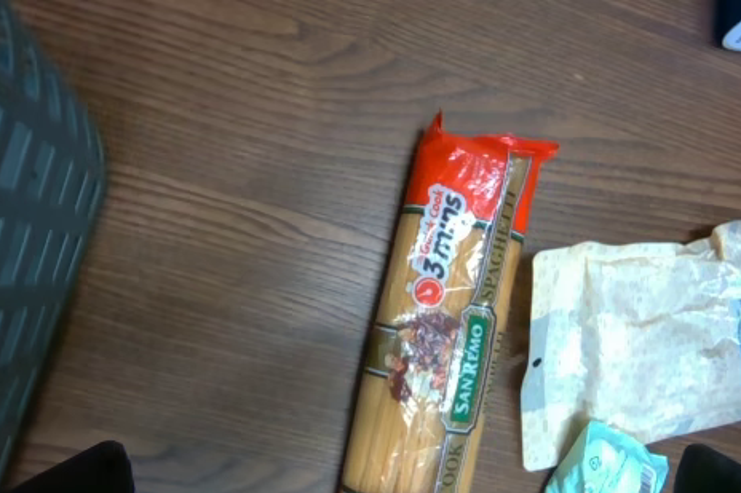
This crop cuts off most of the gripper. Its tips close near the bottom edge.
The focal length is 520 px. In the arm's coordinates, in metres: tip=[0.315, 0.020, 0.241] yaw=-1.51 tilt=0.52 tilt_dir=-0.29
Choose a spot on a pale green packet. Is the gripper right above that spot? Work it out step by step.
Pale green packet: at (606, 485)
Where the gripper would land: (320, 350)
Offset right in the picture ≈ 0.188 m
Offset up in the picture ≈ -0.088 m
Picture right, in the arm's axes = (cos(yaw), sin(yaw)) = (cos(-1.51), sin(-1.51)) = (0.061, -0.998)
Picture up, in the arm's axes = (-sin(yaw), cos(yaw)) = (0.998, 0.061)
Move = offset right × picture right + offset up × picture up = 0.188 × (0.061, -0.998) + (-0.088) × (0.998, 0.061) = (-0.076, -0.193) m
New position = tip + move = (0.315, 0.020) + (-0.076, -0.193) = (0.239, -0.173) m
Distance to move = √((-0.076)² + (-0.193)²) = 0.207 m
Lined up (within 0.02 m)? 0.207 ≥ 0.02, so no
